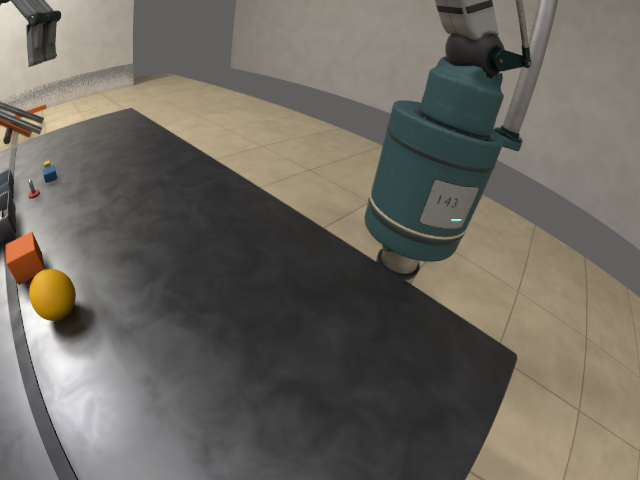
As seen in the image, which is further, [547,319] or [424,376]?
[547,319]

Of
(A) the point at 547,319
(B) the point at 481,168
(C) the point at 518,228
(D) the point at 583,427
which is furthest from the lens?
(C) the point at 518,228

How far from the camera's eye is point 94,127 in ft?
2.631

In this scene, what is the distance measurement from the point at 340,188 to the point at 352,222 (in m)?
0.439

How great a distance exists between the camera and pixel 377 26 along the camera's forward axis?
4.074 metres

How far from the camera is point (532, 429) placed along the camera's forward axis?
94.5cm

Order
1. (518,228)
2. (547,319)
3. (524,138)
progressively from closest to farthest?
1. (547,319)
2. (518,228)
3. (524,138)

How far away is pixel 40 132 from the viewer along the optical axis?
8.541 feet

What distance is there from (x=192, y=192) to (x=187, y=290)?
252mm

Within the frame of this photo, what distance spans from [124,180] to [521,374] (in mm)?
1708

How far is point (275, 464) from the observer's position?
9.04 inches

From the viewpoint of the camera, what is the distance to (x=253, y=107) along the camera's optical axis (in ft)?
12.498

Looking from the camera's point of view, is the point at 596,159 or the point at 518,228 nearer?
the point at 518,228

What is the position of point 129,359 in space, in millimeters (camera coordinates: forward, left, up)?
(281, 212, -133)

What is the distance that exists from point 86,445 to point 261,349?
0.225 metres

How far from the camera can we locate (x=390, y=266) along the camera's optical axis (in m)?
0.916

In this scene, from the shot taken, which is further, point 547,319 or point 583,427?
point 547,319

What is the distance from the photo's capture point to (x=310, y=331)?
0.358m

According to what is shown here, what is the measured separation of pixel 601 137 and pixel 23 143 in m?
5.097

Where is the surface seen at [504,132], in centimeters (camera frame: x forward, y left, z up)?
(71.2, -50.7, 29.6)

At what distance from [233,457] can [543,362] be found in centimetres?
166.4

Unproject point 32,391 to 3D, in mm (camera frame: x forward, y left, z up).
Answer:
(206, 317, -167)

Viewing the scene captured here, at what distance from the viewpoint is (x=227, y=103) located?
3.870 m
